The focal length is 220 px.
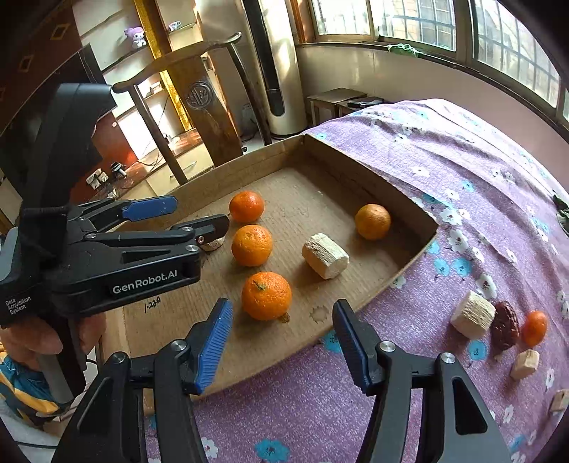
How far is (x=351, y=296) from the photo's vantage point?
166 millimetres

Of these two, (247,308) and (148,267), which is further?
(247,308)

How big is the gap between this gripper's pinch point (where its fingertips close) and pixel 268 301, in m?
0.020

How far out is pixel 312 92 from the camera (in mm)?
1570

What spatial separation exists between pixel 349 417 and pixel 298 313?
0.092 meters

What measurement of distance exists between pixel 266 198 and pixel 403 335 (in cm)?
19.8

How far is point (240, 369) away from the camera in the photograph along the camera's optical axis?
0.145 meters

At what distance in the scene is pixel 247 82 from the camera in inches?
24.08

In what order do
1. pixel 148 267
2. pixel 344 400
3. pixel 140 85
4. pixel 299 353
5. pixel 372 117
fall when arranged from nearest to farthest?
pixel 148 267 < pixel 344 400 < pixel 299 353 < pixel 372 117 < pixel 140 85

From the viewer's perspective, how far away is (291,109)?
1604mm

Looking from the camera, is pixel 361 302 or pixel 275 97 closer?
pixel 361 302

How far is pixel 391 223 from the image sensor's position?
193mm

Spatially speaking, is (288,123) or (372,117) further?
(288,123)

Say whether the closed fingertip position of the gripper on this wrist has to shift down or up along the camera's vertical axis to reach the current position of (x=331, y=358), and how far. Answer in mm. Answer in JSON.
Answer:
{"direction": "down", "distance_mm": 47}

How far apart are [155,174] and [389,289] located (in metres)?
1.695

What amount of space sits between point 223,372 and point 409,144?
38.6 centimetres

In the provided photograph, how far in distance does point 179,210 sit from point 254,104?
650 mm

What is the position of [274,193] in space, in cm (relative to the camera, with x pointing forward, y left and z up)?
(25.0, 0.9, 6.1)

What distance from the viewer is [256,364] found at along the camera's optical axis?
147 millimetres

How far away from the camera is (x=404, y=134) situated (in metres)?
0.290

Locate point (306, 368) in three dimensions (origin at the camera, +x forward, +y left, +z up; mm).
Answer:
(142, -19, -90)

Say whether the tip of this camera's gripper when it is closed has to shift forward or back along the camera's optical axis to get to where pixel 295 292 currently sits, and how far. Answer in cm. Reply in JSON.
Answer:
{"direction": "forward", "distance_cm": 4.7}

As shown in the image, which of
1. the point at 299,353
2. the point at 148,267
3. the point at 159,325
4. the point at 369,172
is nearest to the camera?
the point at 148,267

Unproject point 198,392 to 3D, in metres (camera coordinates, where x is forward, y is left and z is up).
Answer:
(0.060, 0.029, -0.052)

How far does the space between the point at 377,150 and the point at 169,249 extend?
301mm

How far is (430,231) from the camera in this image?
15.3cm

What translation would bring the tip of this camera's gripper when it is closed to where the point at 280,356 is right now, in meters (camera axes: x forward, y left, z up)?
(0.019, 0.002, -0.046)
